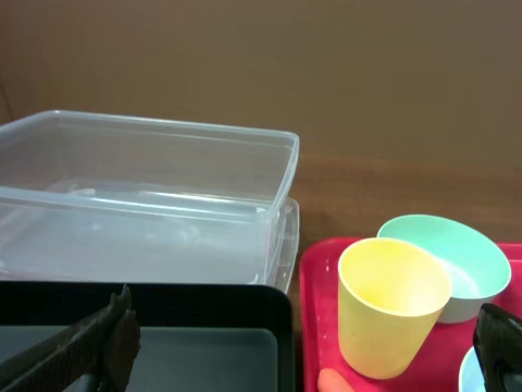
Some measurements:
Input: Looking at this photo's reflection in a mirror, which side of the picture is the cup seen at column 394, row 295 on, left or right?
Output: Left.
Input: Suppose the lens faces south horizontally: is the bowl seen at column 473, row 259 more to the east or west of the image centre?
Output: West.
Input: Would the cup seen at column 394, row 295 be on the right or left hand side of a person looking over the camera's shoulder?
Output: Right.
